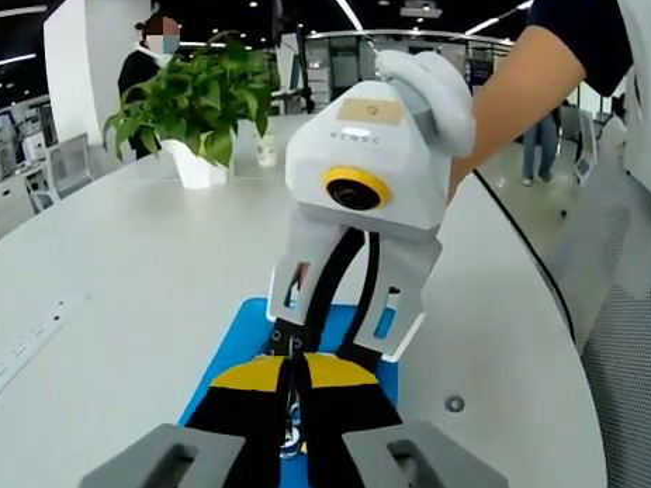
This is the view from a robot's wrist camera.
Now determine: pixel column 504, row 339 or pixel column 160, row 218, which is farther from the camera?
pixel column 160, row 218
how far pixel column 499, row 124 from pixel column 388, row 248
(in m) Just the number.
0.141
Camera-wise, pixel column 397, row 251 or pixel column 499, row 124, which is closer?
pixel column 397, row 251
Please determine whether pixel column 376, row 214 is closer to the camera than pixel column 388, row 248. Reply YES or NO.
YES
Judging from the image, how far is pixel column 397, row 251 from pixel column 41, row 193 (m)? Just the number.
2.656
